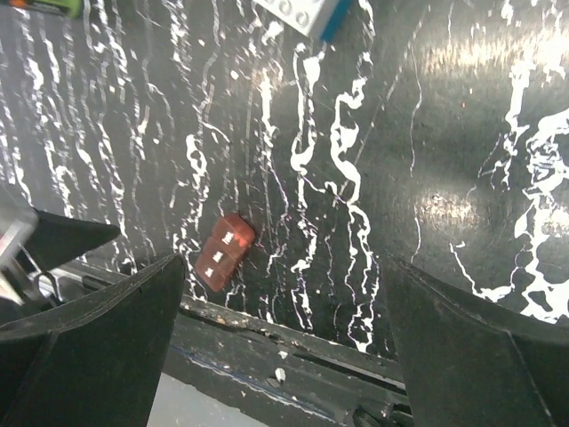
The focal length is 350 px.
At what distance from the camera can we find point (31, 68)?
1.631 feet

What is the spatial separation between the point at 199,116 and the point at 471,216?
267 mm

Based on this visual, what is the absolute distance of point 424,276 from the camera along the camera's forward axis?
0.378ft

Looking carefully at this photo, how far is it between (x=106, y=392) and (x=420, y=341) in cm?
8.9

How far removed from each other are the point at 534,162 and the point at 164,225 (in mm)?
381

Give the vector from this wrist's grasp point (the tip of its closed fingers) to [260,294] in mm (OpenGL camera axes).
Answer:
(-25, -64, -231)

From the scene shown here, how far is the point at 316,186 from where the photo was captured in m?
0.31

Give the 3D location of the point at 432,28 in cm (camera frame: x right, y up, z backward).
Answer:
(9.8, 12.6, -23.0)

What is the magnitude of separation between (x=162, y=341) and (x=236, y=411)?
402mm

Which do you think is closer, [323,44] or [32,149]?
[323,44]

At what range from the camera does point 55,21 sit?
17.25 inches

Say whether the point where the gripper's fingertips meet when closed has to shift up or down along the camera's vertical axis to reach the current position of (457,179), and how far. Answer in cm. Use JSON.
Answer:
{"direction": "up", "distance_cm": 4.7}

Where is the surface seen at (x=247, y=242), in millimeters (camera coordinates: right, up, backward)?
(-37, -25, -346)

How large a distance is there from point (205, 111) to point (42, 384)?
0.32m

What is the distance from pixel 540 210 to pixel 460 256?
0.196 feet

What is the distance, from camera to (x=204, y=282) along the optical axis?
0.42 m

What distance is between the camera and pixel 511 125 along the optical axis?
0.22 m

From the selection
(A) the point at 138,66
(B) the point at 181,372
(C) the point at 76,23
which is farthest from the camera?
(B) the point at 181,372

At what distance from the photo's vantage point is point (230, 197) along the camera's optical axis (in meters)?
0.36

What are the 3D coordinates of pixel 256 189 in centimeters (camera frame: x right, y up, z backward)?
(-2.8, 2.7, -34.4)

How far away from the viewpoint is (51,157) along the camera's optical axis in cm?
53.6

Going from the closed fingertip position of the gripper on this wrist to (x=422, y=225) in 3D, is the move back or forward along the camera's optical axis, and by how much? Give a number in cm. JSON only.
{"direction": "forward", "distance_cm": 12.0}

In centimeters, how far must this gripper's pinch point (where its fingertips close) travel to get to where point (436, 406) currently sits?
7.6

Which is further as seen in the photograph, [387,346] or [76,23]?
[76,23]

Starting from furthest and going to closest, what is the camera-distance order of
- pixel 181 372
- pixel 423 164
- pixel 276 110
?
1. pixel 181 372
2. pixel 276 110
3. pixel 423 164

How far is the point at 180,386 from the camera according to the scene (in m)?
0.52

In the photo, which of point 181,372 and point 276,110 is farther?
point 181,372
